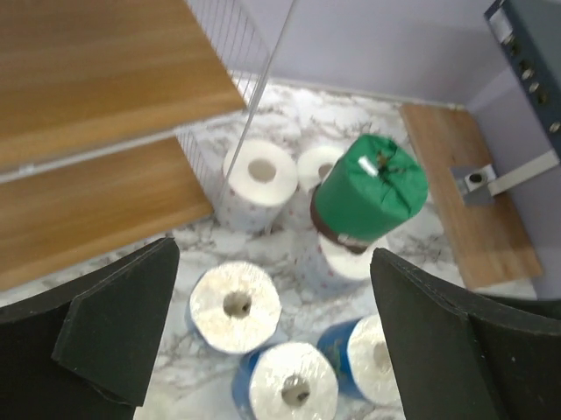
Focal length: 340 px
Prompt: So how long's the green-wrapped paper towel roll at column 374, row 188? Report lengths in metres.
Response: 0.145 metres

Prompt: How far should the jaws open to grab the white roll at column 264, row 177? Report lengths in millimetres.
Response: 85 millimetres

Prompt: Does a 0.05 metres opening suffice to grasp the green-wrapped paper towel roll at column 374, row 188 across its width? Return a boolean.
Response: false

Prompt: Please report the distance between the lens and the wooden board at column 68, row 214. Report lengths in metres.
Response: 0.473 metres

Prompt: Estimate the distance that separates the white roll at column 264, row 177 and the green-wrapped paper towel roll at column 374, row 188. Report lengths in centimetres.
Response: 16.8 centimetres

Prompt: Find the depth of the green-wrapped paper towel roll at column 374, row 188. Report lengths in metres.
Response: 0.387 metres

